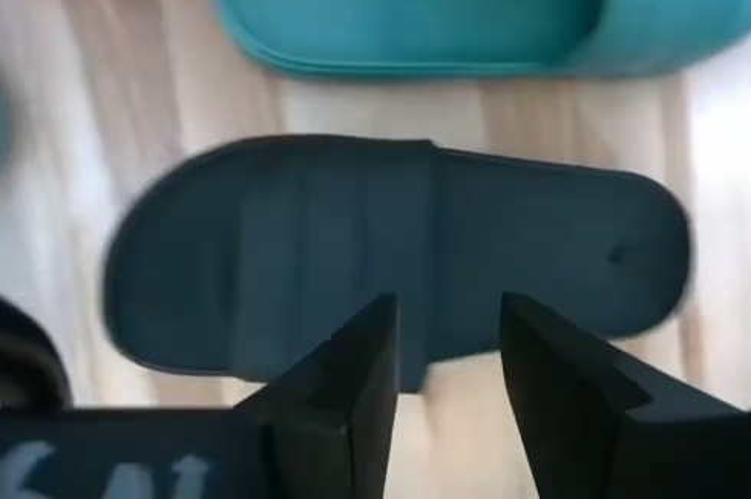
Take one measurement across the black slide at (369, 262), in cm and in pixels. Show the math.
Actual size ≈ 25.2 cm
Edge pixels: (112, 245), (684, 285)
Apparent size = √((684 − 112)² + (285 − 245)²) = 573 px
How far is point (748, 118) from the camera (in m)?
0.26
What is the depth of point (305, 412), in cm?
5.6
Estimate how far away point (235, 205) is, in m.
0.18
